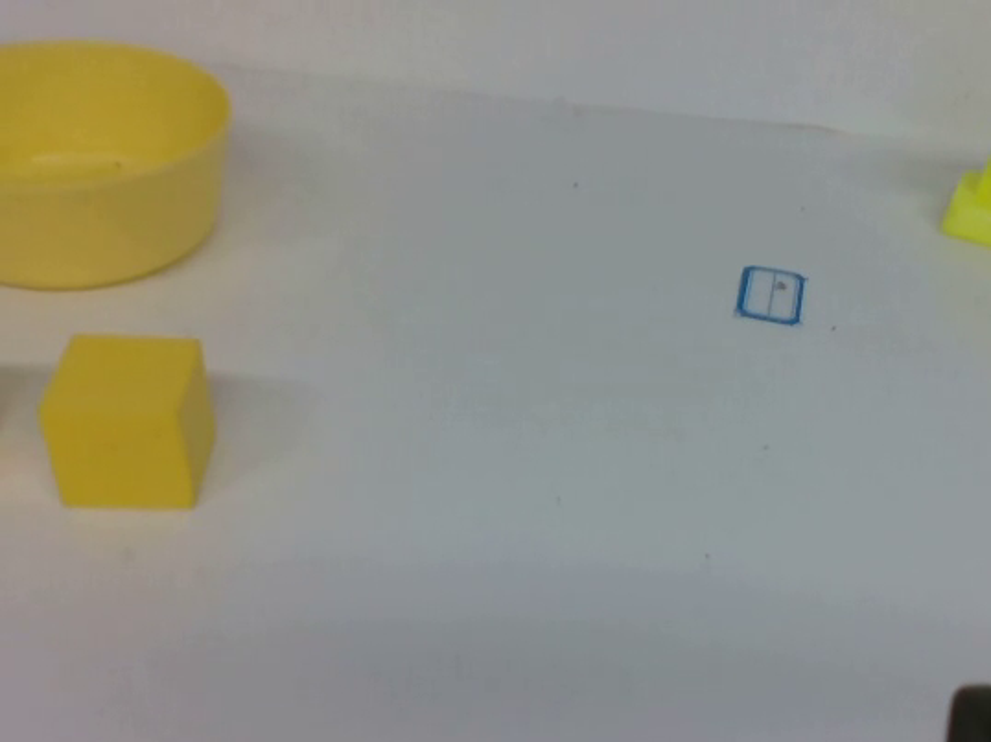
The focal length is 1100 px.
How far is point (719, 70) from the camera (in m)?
0.555
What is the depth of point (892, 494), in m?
0.367
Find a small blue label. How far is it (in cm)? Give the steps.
Position in the image: (770, 293)
Endpoints: (739, 289), (803, 300)
Apparent size = sqrt((803 - 739)^2 + (300 - 289)^2) = 65 px
Physical size: about 2.6 cm
Distance from the camera = focal length * physical size / apparent size = 1100 * 2.6 / 65 = 44.0 cm
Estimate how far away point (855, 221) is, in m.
0.503
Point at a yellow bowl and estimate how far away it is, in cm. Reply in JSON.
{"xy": [113, 129], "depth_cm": 46.3}
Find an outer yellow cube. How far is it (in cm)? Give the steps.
Position in the image: (129, 431)
Endpoints: (41, 421), (212, 421)
Apparent size = 212 - 41 = 171 px
Physical size: about 5.0 cm
Distance from the camera = focal length * physical size / apparent size = 1100 * 5.0 / 171 = 32.2 cm
